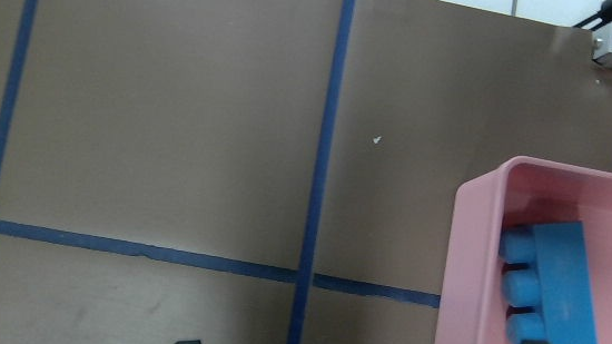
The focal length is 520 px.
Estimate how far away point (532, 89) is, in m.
0.42
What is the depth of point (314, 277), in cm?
39.5
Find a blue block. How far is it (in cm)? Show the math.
Position in the image: (555, 282)
Edges: (504, 295), (590, 285)
Size in the image = √((590 − 504)² + (295 − 285)²) = 87 px
Actual size ≈ 6.1 cm
Distance = focal length × actual size ÷ size in the image = 520 × 6.1 ÷ 87 = 36.5 cm
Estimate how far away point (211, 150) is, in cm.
39.7
